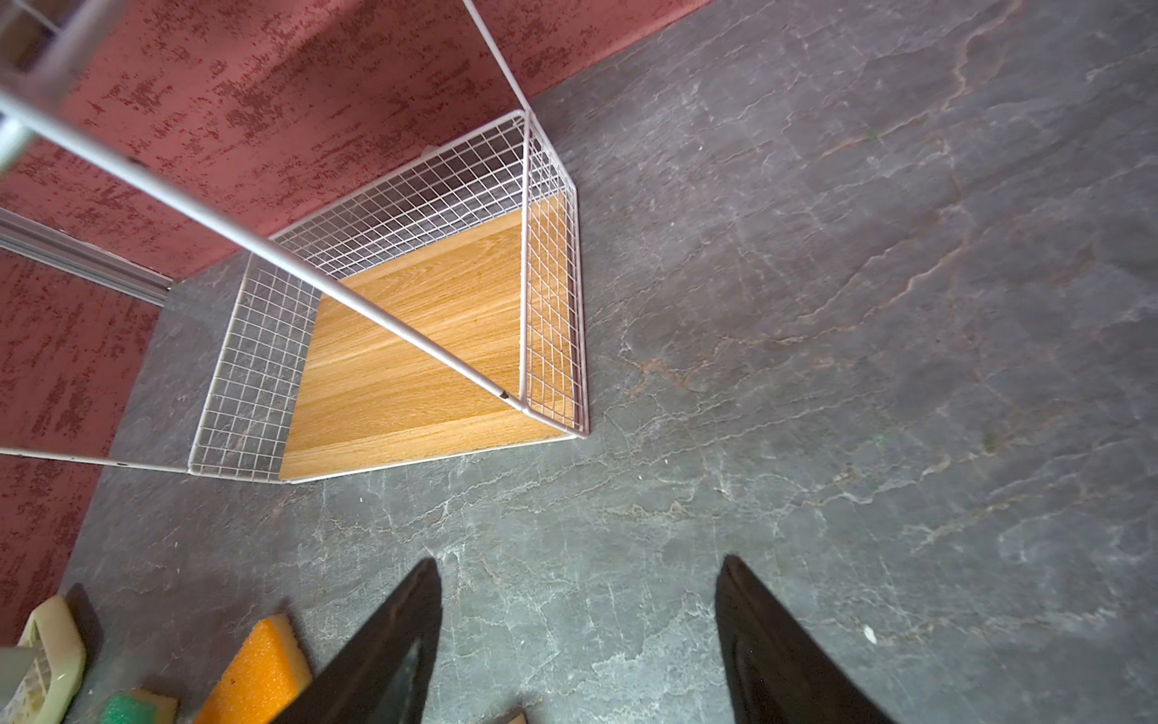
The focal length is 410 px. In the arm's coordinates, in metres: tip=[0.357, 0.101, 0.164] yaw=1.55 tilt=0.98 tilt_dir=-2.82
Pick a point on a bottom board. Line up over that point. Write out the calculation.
Bottom board: at (388, 408)
Spot straight below the gripper: (694, 563)
Gap right in the image ≈ -0.231 m
Gap up in the image ≈ 0.107 m
Image right, in the arm's axes = (cos(yaw), sin(yaw)) = (cos(1.55), sin(1.55)) = (0.021, 1.000)
Image up, in the arm's axes = (-sin(yaw), cos(yaw)) = (-1.000, 0.021)
Move = gap right × image right + gap up × image up = -0.231 × (0.021, 1.000) + 0.107 × (-1.000, 0.021) = (-0.112, -0.229) m
Target = tip + move = (0.357, 0.101) + (-0.112, -0.229) = (0.245, -0.128) m
Length of the move = √((-0.112)² + (-0.229)²) = 0.255 m
Lined up before moving (within 0.02 m)? 0.255 ≥ 0.02, so no
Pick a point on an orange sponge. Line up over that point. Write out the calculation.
Orange sponge: at (267, 677)
Spot straight below the gripper: (694, 563)
Gap right in the image ≈ -0.308 m
Gap up in the image ≈ -0.070 m
Image right, in the arm's axes = (cos(yaw), sin(yaw)) = (cos(1.55), sin(1.55)) = (0.021, 1.000)
Image up, in the arm's axes = (-sin(yaw), cos(yaw)) = (-1.000, 0.021)
Move = gap right × image right + gap up × image up = -0.308 × (0.021, 1.000) + (-0.070) × (-1.000, 0.021) = (0.064, -0.309) m
Target = tip + move = (0.357, 0.101) + (0.064, -0.309) = (0.421, -0.208) m
Length of the move = √(0.064² + (-0.309)²) = 0.316 m
Lined up before moving (within 0.02 m)? 0.316 ≥ 0.02, so no
